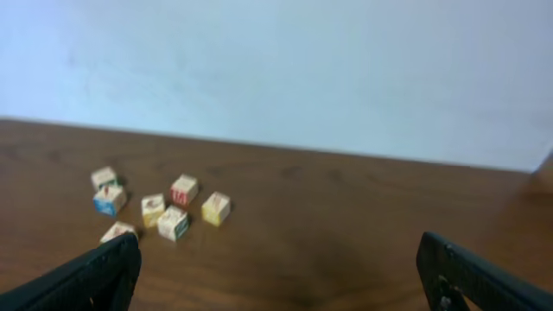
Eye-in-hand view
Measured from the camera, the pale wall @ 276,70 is 0.516m away.
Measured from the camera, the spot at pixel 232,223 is 0.435m away.
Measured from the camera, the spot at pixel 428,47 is 0.482m away.
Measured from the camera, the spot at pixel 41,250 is 0.370m away.
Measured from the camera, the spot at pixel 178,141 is 0.594m away.
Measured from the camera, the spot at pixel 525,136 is 0.574m away.
